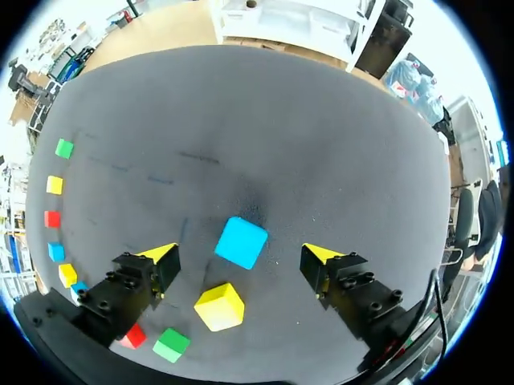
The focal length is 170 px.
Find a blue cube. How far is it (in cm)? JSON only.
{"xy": [242, 242], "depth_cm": 11.5}
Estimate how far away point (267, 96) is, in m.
0.166
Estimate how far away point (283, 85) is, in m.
0.167
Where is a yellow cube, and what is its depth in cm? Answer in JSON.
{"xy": [220, 306], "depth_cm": 10.6}
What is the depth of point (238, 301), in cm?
12.7
